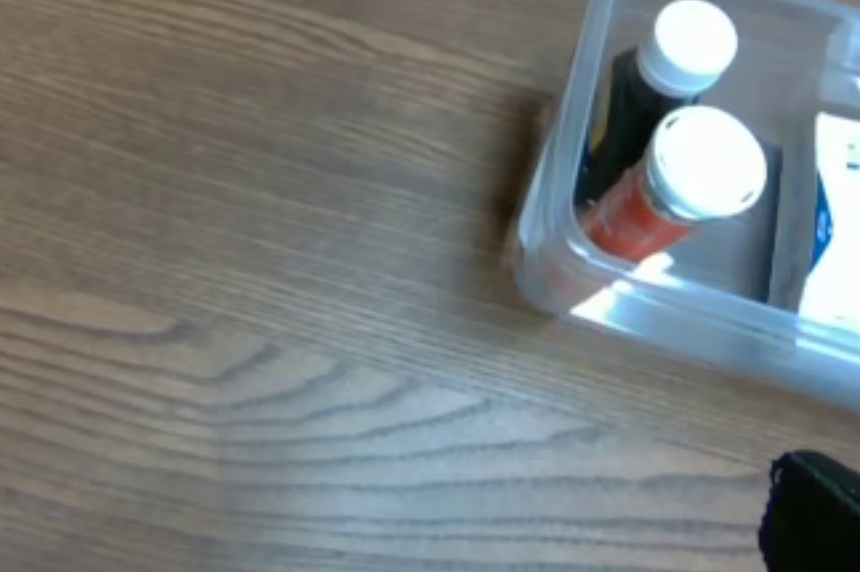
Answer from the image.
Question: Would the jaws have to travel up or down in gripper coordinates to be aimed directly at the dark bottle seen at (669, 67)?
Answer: In the end effector's frame, the vertical direction toward the dark bottle seen at (669, 67) is down.

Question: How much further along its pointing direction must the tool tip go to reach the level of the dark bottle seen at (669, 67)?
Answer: The dark bottle seen at (669, 67) is 21.3 centimetres ahead.

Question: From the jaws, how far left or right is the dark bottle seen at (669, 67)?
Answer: Just about 11.0 centimetres to the right.

